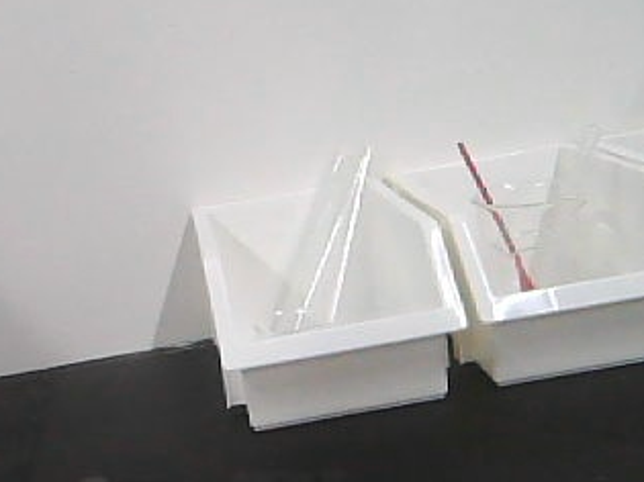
Q: depth from camera for point column 448, row 205
I need it in inches. Roughly is fine. Number only.
A: 31
Q: depth from camera for point column 426, row 5
I need it in inches. Roughly is fine. Number only.
A: 32
Q: depth from camera for point column 86, row 409
I need it in inches. Roughly is fine. Number only.
A: 29
Q: depth from camera for point column 82, row 33
I need it in inches. Roughly is fine. Number only.
A: 31
Q: depth from camera for point column 630, row 186
I need it in inches. Roughly is fine. Number only.
A: 29
Q: depth from camera for point column 442, row 94
I need it in inches. Roughly is fine. Number only.
A: 33
